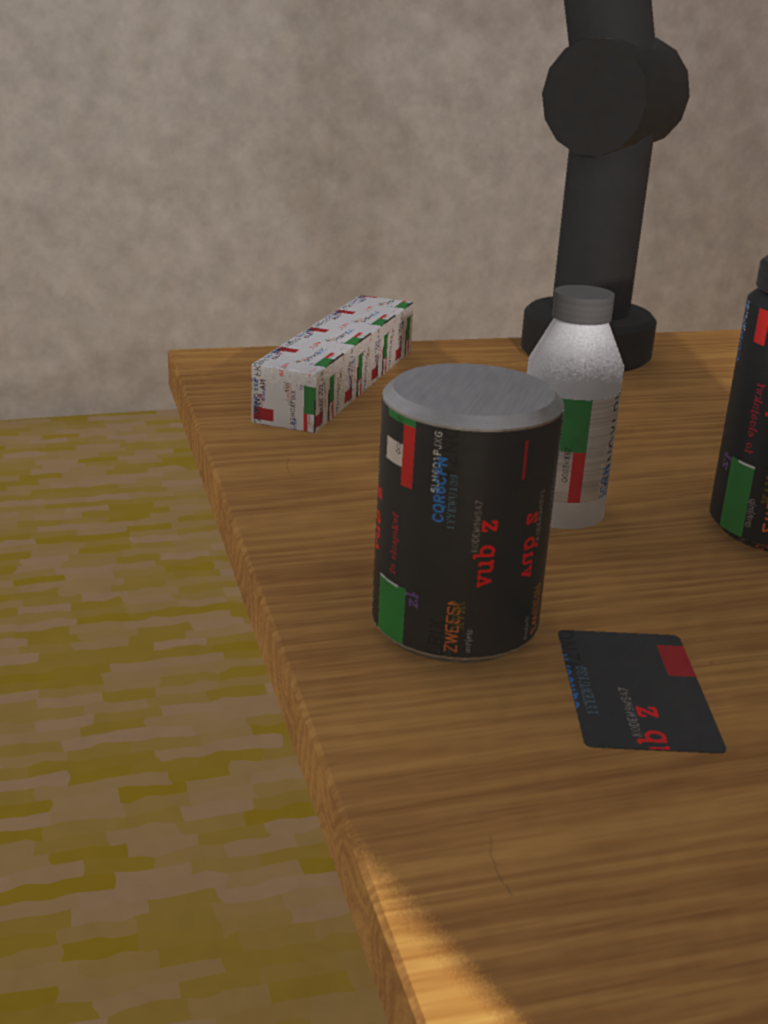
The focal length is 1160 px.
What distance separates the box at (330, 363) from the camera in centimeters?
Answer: 73 centimeters
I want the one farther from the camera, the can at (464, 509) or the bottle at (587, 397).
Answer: The bottle
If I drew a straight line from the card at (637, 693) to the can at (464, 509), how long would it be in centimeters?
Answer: 10 centimeters
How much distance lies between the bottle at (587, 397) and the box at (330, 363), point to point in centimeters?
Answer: 20 centimeters
